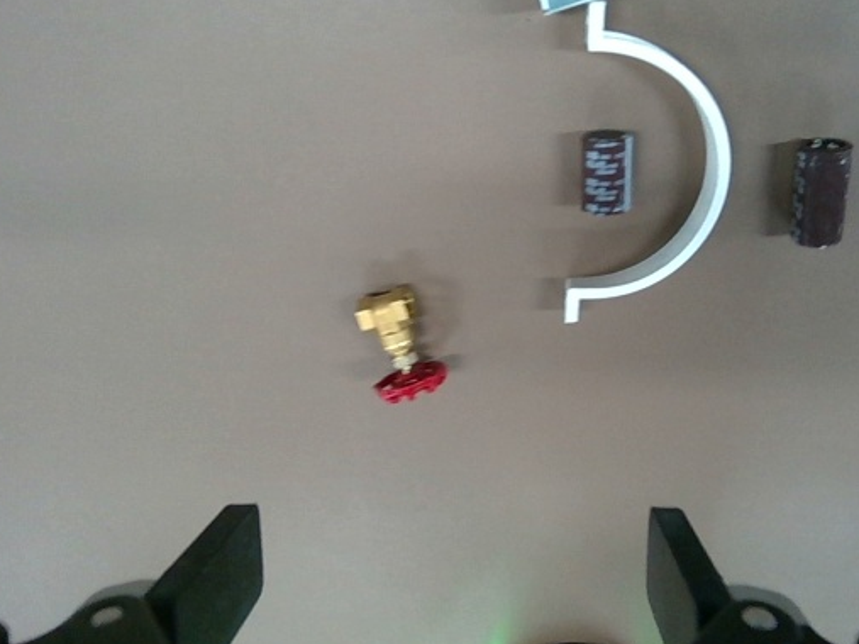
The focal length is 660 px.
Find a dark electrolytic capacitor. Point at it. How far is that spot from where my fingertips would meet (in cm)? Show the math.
Where the fingertips would meet: at (453, 543), depth ≈ 16.4 cm
Dark electrolytic capacitor: at (822, 160), depth ≈ 37.8 cm
Forward = object depth - fingertip depth = 37.8 - 16.4 = 21.4 cm
Right of the fingertips ≈ 20.0 cm
Down from the fingertips ≈ -14.1 cm
Distance = sqrt(forward^2 + right^2 + down^2) = sqrt(21.4^2 + 20.0^2 + (-14.1)^2) = 32.5 cm
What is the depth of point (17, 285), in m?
0.462
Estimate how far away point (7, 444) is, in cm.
53.0
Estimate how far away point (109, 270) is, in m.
0.455
